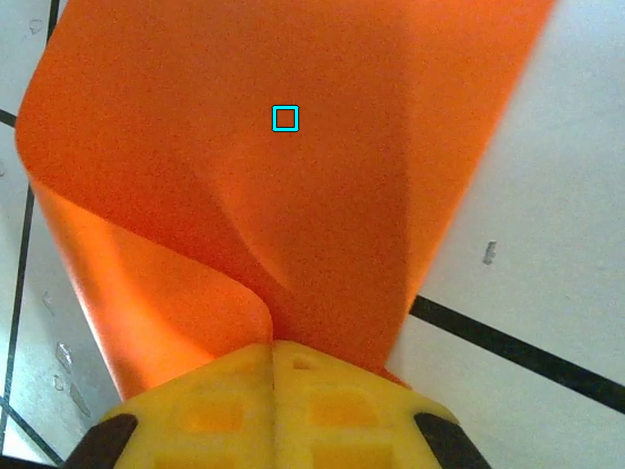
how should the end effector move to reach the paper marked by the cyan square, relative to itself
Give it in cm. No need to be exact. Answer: Estimate: 0 centimeters right, 5 centimeters up and 2 centimeters forward.
